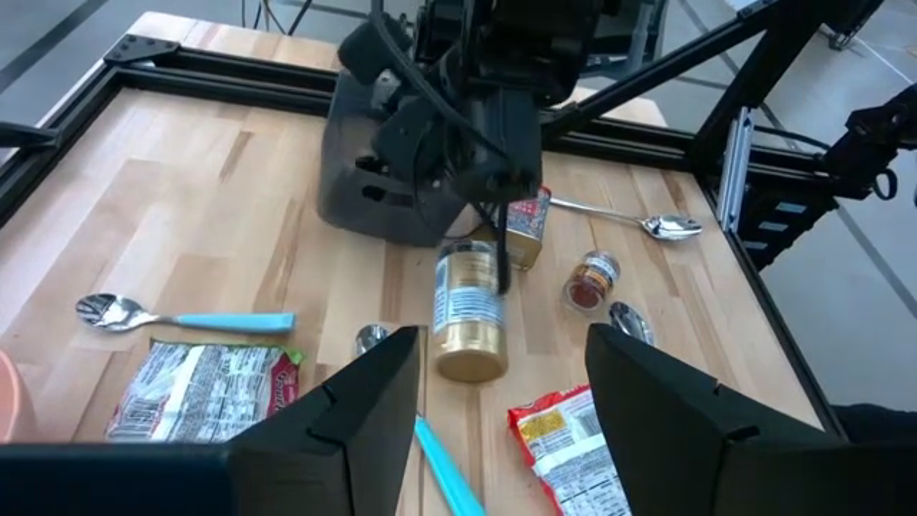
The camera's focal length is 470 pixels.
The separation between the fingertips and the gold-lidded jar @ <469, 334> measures 0.23 m.
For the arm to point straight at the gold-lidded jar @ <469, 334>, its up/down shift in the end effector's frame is 0.11 m down.
